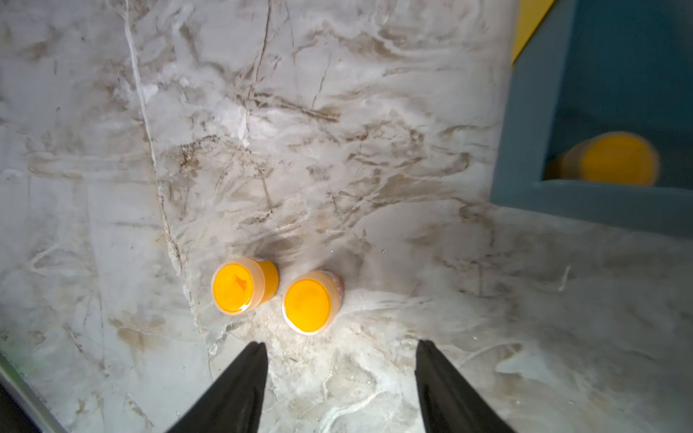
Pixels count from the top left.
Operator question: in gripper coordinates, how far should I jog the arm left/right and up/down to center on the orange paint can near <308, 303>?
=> 2.1 cm left, then 2.1 cm down
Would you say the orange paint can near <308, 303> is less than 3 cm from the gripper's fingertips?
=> No
